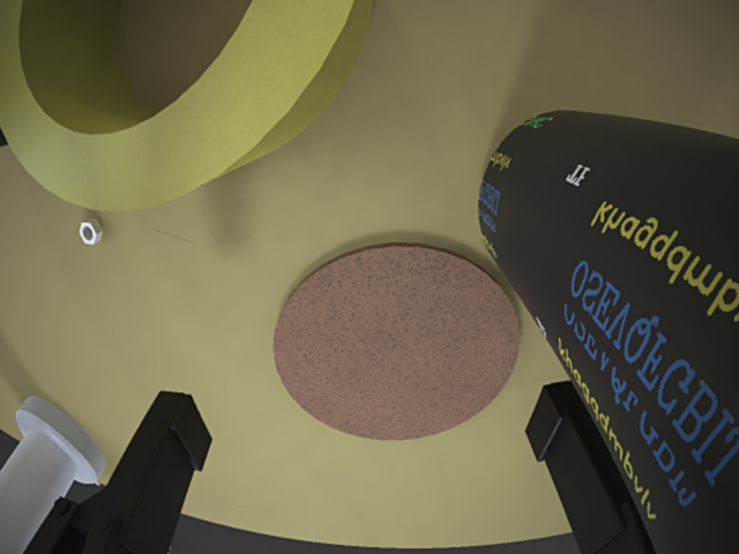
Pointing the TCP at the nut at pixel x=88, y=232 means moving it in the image up.
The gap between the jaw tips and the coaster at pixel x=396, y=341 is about 1.7 inches.
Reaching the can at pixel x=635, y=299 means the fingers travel 1.4 inches to the right, 2.6 inches up and 1.5 inches back.
